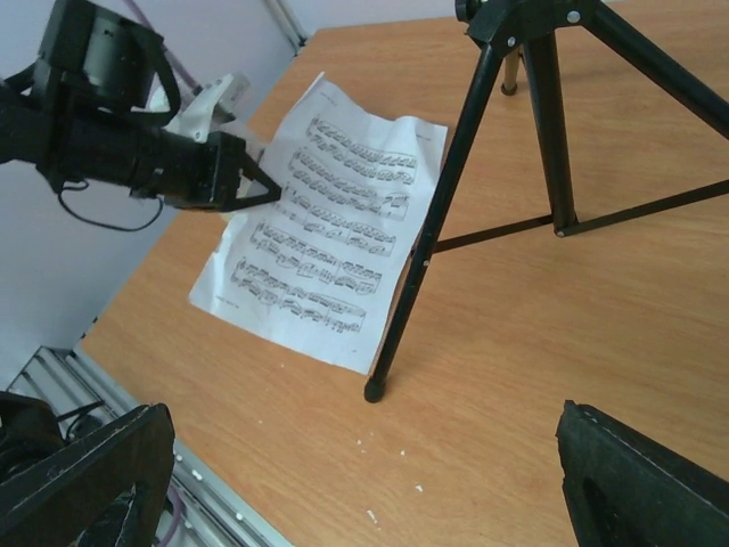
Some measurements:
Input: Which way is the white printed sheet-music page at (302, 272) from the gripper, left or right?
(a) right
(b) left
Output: b
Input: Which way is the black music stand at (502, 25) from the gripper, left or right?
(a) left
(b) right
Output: b
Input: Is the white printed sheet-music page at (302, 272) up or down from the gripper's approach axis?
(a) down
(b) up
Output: a
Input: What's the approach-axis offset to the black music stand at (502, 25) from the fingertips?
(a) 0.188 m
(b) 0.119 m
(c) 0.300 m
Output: a
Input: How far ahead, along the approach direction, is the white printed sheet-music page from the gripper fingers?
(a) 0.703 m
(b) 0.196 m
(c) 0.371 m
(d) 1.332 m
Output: c
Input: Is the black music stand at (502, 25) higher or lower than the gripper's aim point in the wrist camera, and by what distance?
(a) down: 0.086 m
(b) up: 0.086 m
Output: b
